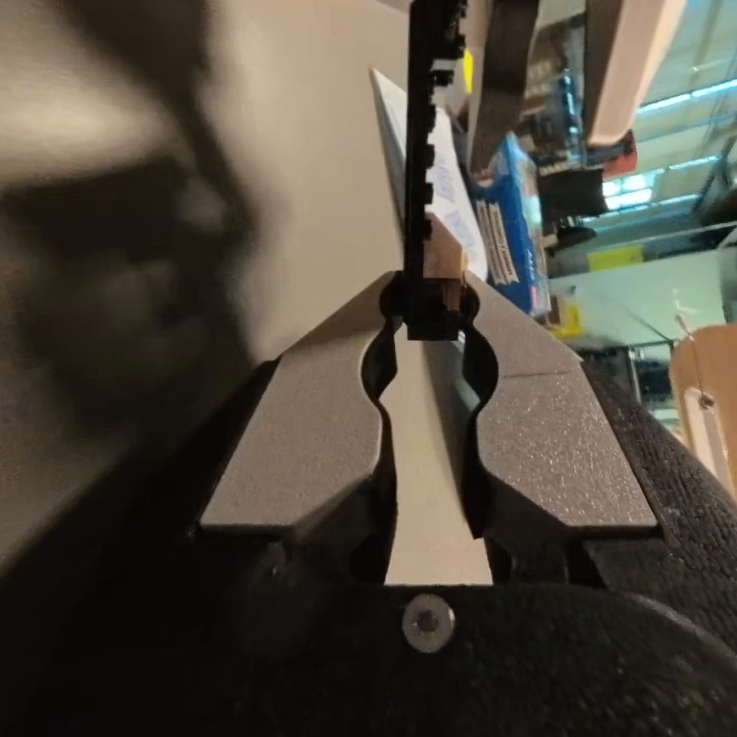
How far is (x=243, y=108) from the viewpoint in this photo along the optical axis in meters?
0.133

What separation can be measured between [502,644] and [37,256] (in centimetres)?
9.6

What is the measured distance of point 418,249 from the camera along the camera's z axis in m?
0.102

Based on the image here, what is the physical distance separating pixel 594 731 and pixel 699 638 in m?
0.018

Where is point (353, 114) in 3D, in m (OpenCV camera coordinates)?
(-0.006, -0.117, 0.193)

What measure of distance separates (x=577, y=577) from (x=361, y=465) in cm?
3.6

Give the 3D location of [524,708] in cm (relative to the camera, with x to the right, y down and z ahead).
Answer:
(1.6, 3.3, 4.7)

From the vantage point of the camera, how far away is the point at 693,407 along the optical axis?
35.7 centimetres

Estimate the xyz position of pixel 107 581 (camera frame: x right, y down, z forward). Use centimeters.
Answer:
(-3.3, 2.7, 6.8)

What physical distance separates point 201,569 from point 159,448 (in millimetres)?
46

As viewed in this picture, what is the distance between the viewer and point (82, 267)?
0.306ft

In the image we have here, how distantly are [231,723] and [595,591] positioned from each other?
41 mm

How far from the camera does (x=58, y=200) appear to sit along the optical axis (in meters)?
0.090

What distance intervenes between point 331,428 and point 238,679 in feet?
0.124

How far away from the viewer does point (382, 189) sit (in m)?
0.212

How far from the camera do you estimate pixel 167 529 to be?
72mm

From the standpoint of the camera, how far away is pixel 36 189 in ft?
0.286

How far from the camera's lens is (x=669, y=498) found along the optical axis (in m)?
0.064
